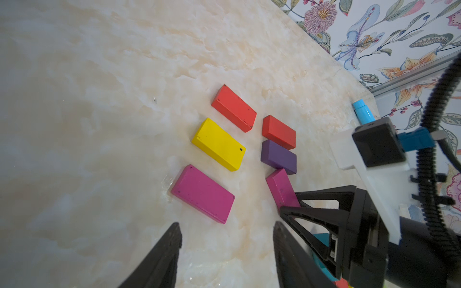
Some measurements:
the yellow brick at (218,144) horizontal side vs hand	left
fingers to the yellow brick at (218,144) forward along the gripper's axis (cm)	9.6
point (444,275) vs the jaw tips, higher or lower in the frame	lower
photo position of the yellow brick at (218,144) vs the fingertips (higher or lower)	higher
